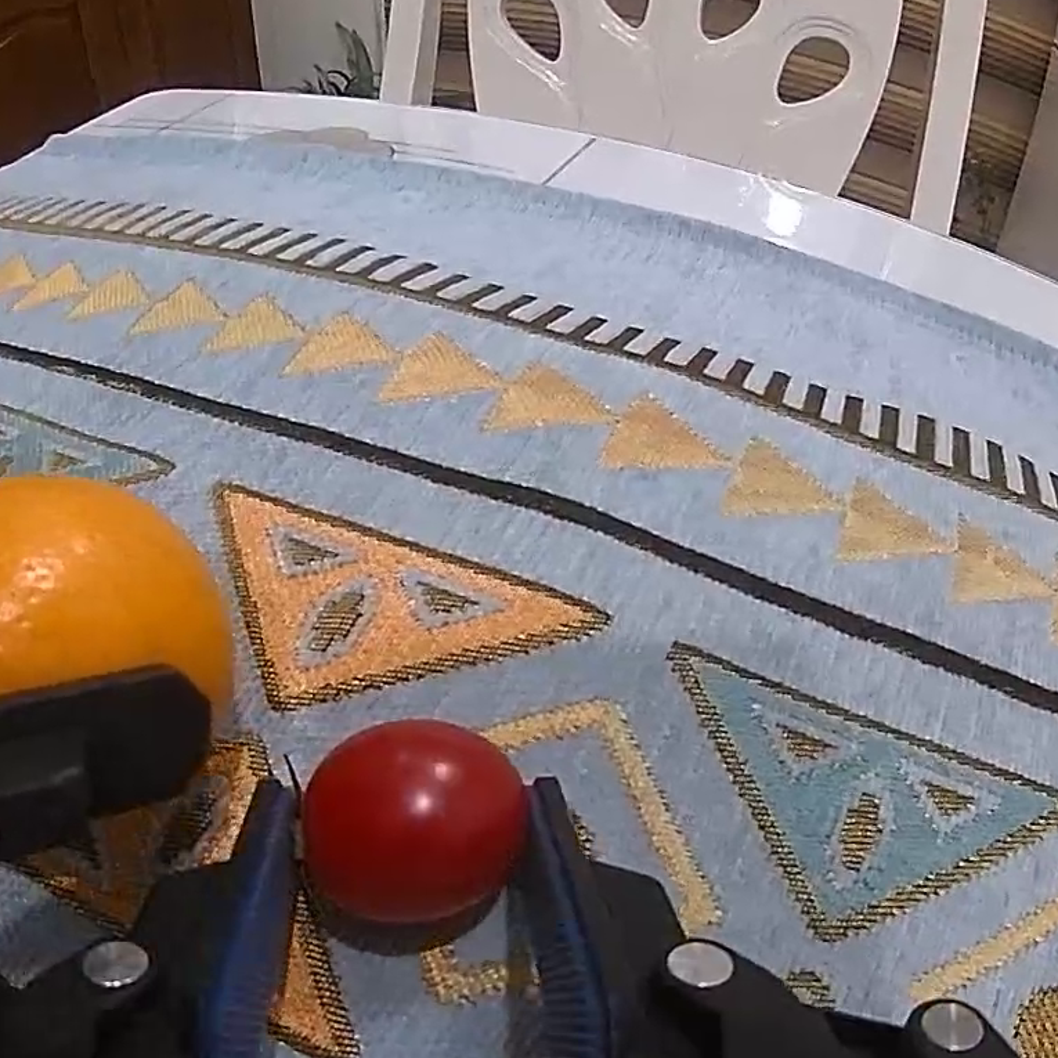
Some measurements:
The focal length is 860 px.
Teleop here, how wide is the small red tomato seen at (412, 813) so I can set the jaws?

30 mm

What distance separates the mandarin seen at (36, 582) from the small red tomato seen at (412, 813)?

57 mm

